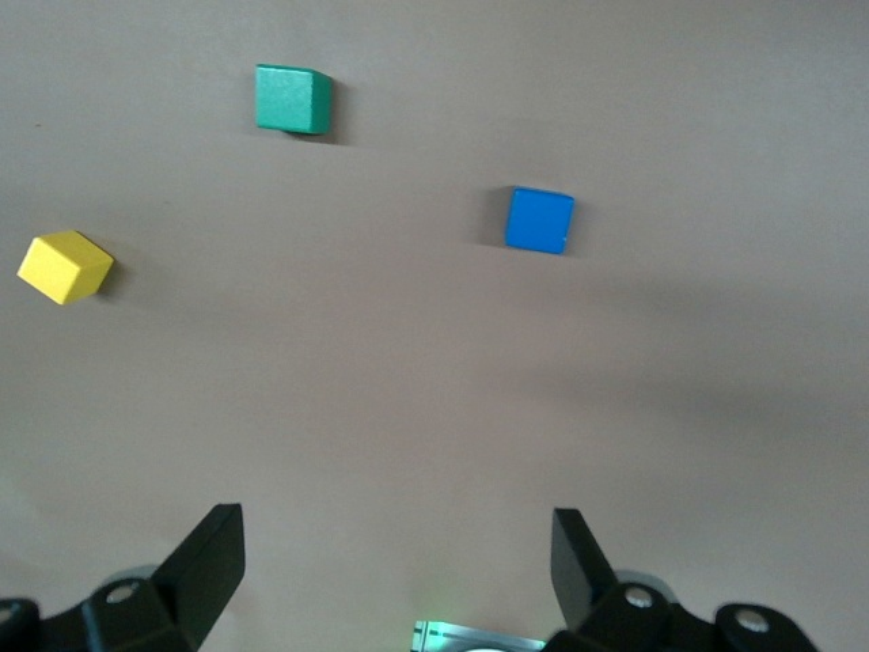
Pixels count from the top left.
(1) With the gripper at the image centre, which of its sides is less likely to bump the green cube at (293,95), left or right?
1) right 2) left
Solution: 1) right
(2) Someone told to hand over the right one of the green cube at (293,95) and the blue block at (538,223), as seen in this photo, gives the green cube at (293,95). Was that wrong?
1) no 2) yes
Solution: 2) yes
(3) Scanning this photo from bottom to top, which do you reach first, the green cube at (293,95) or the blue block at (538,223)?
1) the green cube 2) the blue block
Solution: 2) the blue block
